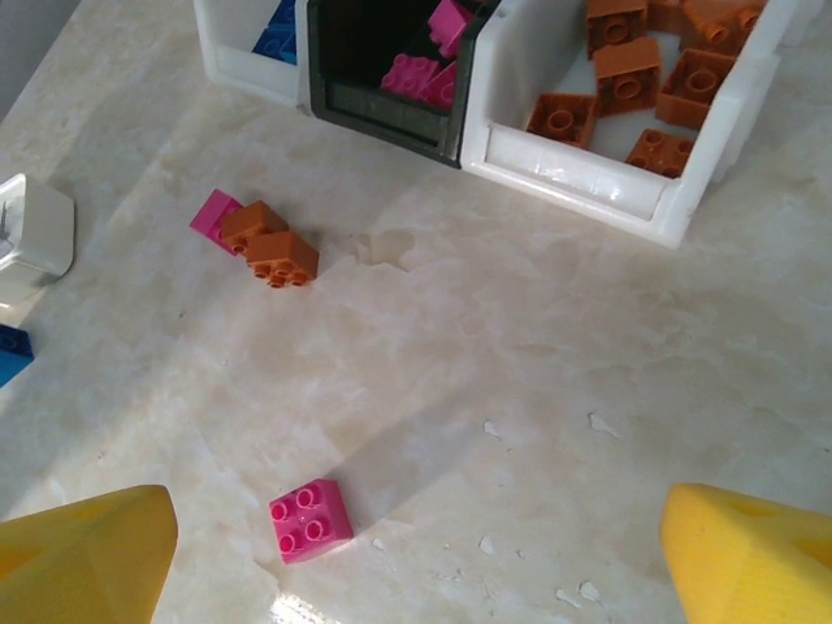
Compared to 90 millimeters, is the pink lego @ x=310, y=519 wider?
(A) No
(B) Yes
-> A
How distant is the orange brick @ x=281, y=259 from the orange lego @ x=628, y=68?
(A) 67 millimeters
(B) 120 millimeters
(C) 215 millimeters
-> C
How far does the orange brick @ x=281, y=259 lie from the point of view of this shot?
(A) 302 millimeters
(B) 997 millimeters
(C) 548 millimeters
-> A
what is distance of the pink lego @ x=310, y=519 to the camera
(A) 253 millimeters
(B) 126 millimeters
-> A
